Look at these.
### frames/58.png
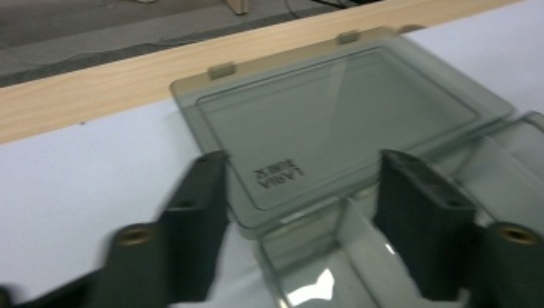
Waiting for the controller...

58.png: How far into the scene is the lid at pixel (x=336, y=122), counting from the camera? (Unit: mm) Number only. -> 246
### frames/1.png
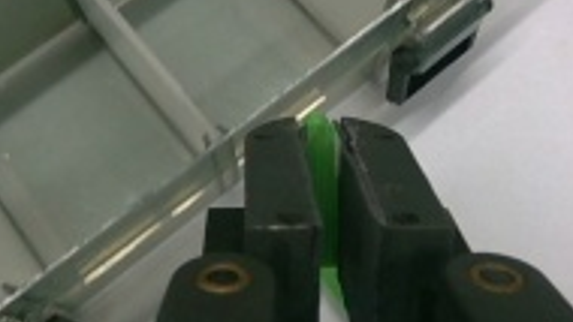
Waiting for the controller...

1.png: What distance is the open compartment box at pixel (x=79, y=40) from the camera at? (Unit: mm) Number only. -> 172
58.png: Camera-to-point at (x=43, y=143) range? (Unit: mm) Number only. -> 227
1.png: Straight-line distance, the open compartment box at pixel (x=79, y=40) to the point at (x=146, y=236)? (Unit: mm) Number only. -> 65
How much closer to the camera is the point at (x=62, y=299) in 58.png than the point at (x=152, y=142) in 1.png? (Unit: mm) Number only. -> 103
